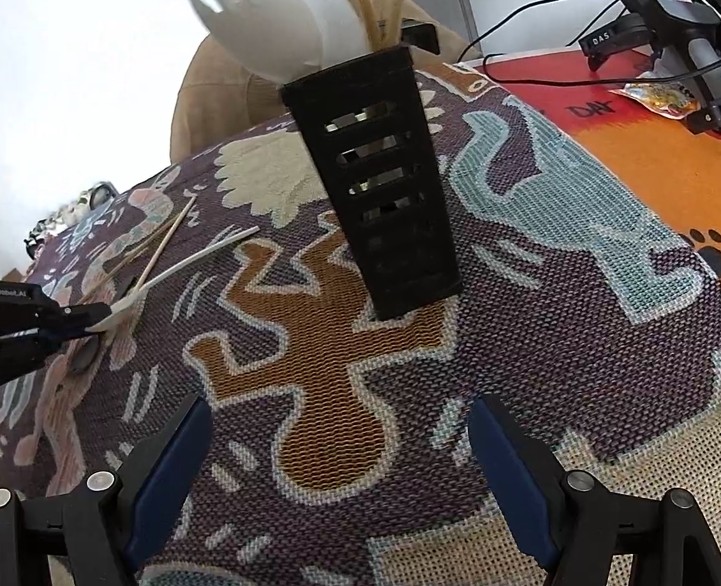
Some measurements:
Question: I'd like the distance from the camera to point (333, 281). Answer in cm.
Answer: 22.5 cm

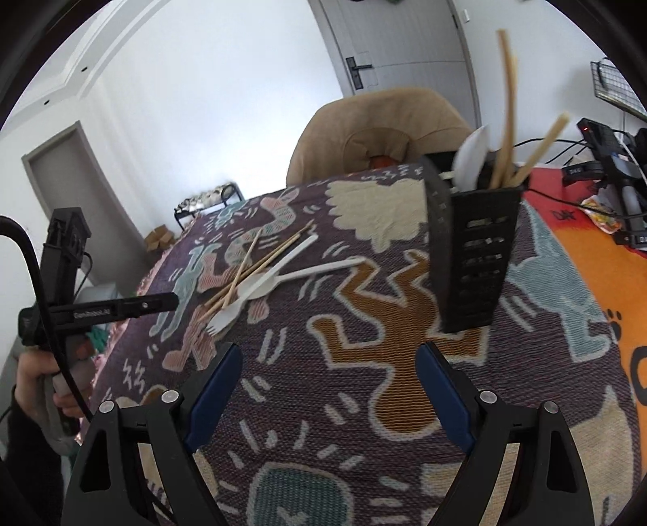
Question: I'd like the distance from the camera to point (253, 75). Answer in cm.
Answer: 118.7 cm

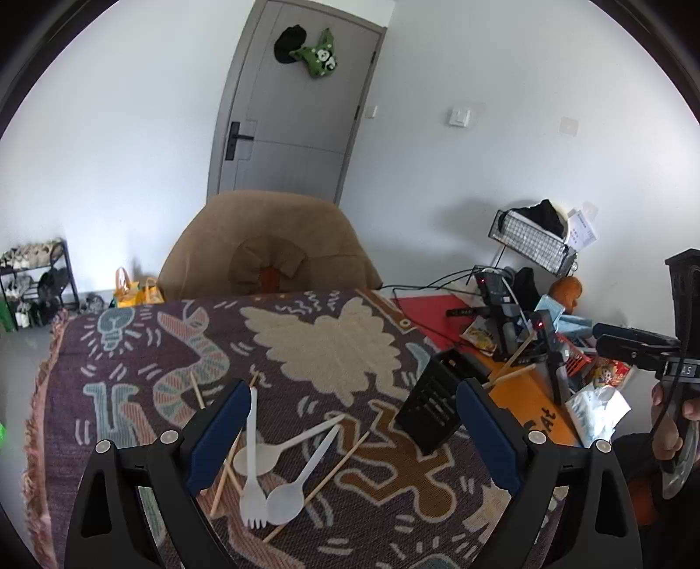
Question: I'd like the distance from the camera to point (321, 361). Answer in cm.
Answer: 40.6 cm

